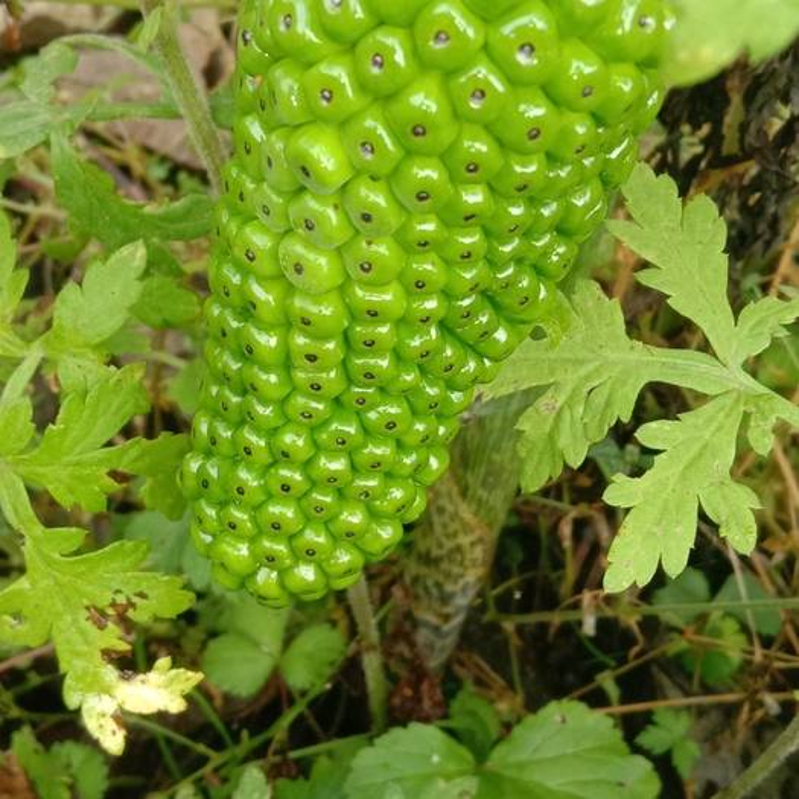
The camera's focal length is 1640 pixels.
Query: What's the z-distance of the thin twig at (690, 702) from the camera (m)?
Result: Approx. 0.327 m.
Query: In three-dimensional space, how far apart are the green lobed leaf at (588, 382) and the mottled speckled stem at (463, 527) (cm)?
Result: Approx. 5.3 cm.
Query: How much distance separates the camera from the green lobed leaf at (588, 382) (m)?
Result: Approx. 0.256 m.
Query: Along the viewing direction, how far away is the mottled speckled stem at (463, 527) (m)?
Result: Approx. 0.299 m.
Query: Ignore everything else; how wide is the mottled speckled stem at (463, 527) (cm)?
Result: Approx. 1.3 cm.
